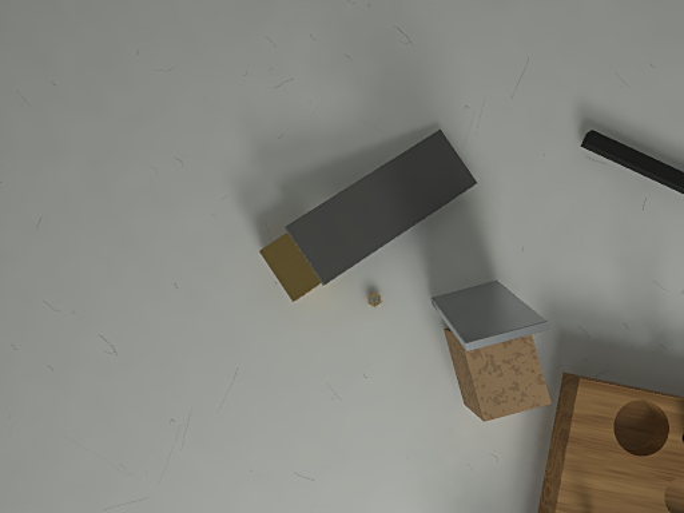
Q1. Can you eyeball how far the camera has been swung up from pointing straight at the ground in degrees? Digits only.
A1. 3

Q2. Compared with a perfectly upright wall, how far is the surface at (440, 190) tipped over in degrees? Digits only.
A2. 79

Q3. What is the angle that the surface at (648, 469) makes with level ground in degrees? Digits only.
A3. 0

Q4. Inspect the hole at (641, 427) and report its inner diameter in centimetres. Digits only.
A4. 4.0

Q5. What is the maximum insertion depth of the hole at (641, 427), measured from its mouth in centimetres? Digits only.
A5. 2.0

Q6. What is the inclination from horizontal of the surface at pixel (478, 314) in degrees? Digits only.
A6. 73

